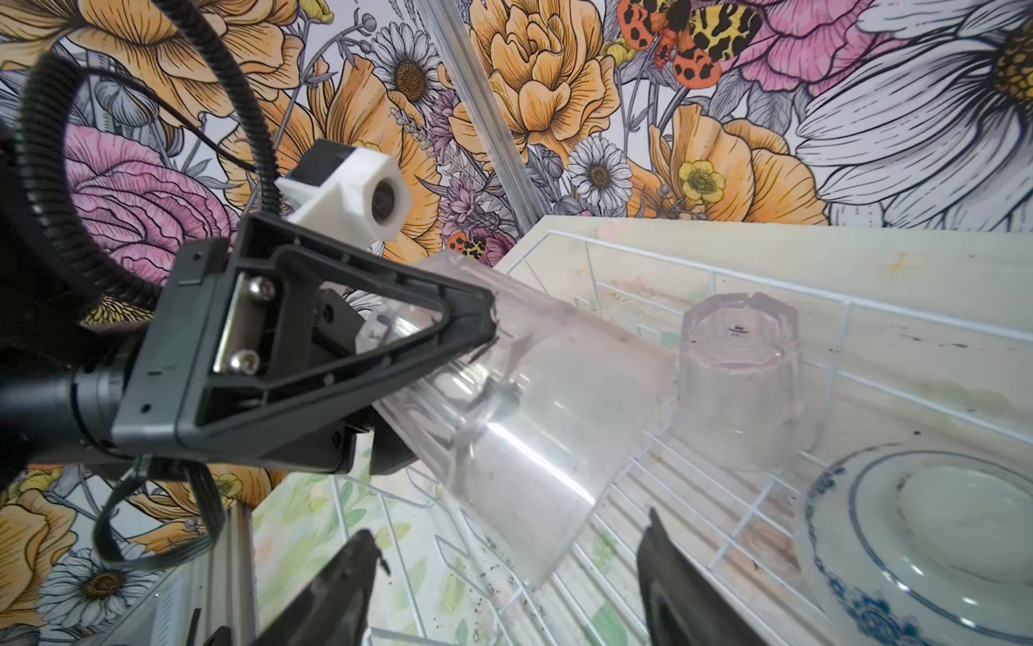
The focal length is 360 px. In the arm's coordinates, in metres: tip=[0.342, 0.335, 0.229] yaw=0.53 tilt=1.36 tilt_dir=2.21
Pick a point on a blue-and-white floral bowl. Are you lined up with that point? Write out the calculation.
Blue-and-white floral bowl: pixel (916, 519)
Where the gripper would land if lowered vertically: below the image
Gap right in the image ≈ 0.136 m
Gap up in the image ≈ 0.034 m
Image right, in the arm's axes = (cos(yaw), sin(yaw)) = (cos(0.53), sin(0.53)) = (0.863, 0.506)
Image up, in the arm's axes = (-sin(yaw), cos(yaw)) = (-0.506, 0.863)
Move = gap right × image right + gap up × image up = 0.136 × (0.863, 0.506) + 0.034 × (-0.506, 0.863) = (0.100, 0.098) m
New position = tip + move = (0.342, 0.335) + (0.100, 0.098) = (0.442, 0.433) m
Distance to move = √(0.100² + 0.098²) = 0.140 m
Lined up (within 0.02 m)? 0.140 ≥ 0.02, so no
